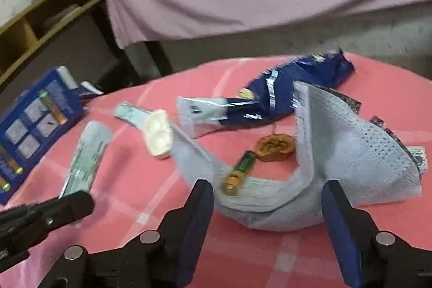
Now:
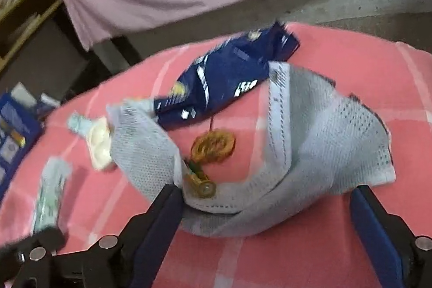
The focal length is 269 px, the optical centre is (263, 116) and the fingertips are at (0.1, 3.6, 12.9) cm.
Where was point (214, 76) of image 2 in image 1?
[281, 88]
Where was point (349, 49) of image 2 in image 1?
[398, 82]
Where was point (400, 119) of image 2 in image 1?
out of view
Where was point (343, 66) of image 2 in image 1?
[389, 95]
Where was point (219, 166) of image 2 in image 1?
[276, 165]
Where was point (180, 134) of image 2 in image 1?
[242, 134]
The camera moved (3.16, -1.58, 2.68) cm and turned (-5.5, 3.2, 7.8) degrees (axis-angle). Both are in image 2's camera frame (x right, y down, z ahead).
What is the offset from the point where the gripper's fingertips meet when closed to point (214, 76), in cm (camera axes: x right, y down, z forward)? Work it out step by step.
Match in image 1: (281, 88)
Lens distortion: small
Without the rotation = (281, 88) rotated by (5.5, -3.2, -7.8) degrees = (260, 60)
Disparity in x = 260 − 214 = 46 px
Pixels from centre = 260 − 263 = -3 px
Depth = (focal length × move right − pixels from centre × move ahead) ÷ disparity = (269 × 3.16 − (-3) × 2.68) ÷ 46 = (850.04 − (-8.04)) ÷ 46 = 858.08 ÷ 46 = 18.7 cm
Right of the camera = (x − centre x) × depth ÷ focal length = (214 − 263) × 18.7 ÷ 269 = -3.4 cm
Down from the camera = (y − centre y) × depth ÷ focal length = (76 − 116) × 18.7 ÷ 269 = -2.8 cm
Offset = (right, down, depth) − fingertips = (-3.4, -2.8, 18.7) − (0.1, 3.6, 12.9) = (-3.5, -6.4, 5.8) cm
If I closed now, would that point be between the fingertips? no
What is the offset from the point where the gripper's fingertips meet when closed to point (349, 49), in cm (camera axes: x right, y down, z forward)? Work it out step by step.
Match in image 1: (398, 82)
Lens distortion: too large to triangulate
Depth by eye ≈ 18.9 cm
Right of the camera ≈ 6.4 cm
Down from the camera ≈ -5.0 cm
Offset = (right, down, depth) − fingertips = (6.4, -5.0, 18.9) − (0.1, 3.6, 12.9) = (6.3, -8.6, 6.0) cm
If I closed now, would that point be between the fingertips? no
